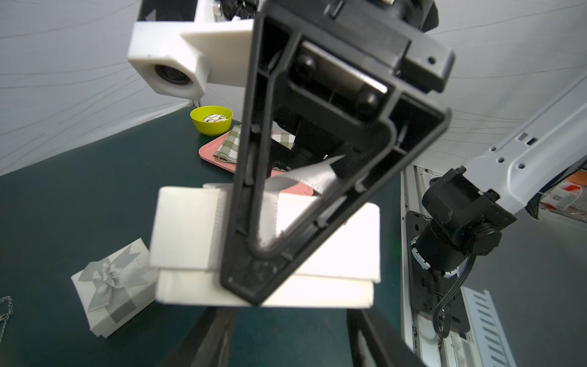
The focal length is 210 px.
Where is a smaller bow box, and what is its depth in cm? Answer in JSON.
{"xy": [115, 283], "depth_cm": 23.4}
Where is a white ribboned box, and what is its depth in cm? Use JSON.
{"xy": [131, 298], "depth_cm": 22.9}
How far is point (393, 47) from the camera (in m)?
0.07
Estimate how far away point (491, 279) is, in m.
0.34
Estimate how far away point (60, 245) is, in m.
0.30
